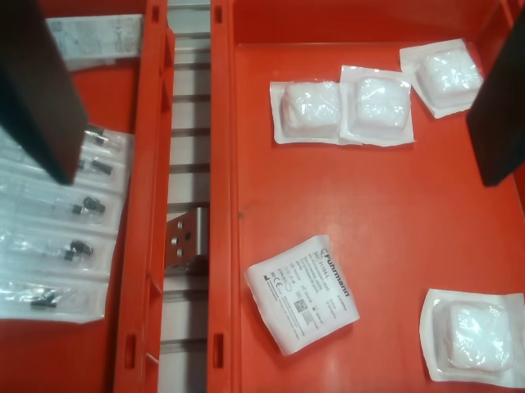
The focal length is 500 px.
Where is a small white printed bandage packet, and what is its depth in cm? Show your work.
Pixel: (301, 294)
Edges: (283, 252), (323, 336)
Size in pixels = sqrt((323 - 283)^2 + (336 - 252)^2) = 93 px
Physical size: about 7.0 cm
Depth = focal length * physical size / size in pixels = 500 * 7.0 / 93 = 37.6 cm
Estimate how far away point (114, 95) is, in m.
0.491
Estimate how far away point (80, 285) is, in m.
0.397
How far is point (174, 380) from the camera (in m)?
0.383
